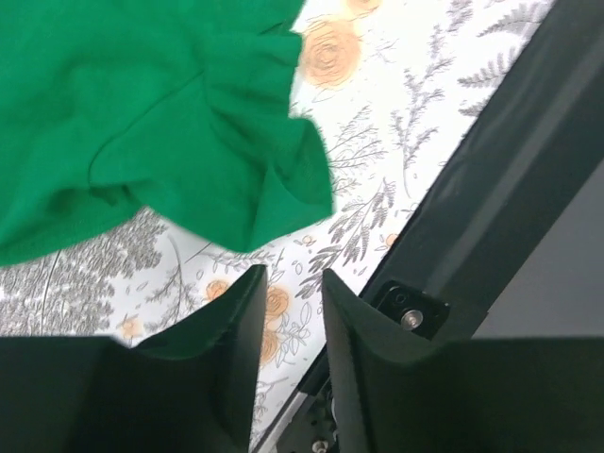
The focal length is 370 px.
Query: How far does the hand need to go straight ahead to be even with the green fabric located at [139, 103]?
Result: 10.2 centimeters.
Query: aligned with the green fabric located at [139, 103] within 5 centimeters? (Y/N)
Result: N.
